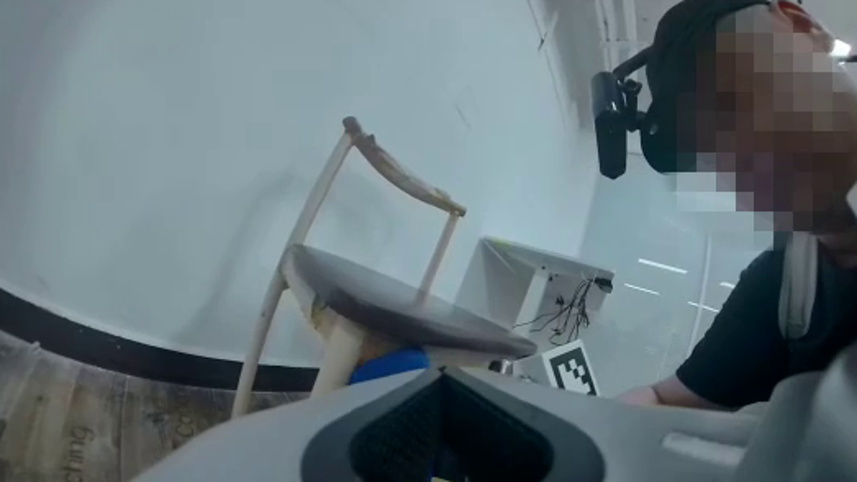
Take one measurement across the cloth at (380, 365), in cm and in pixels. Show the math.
Physical size ≈ 6.5 cm
Opposite edges: (352, 372), (426, 355)
Size in the image = √((426 − 352)² + (372 − 355)²) = 76 px
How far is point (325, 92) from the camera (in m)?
0.508
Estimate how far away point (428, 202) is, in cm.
67.2
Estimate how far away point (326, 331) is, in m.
0.205
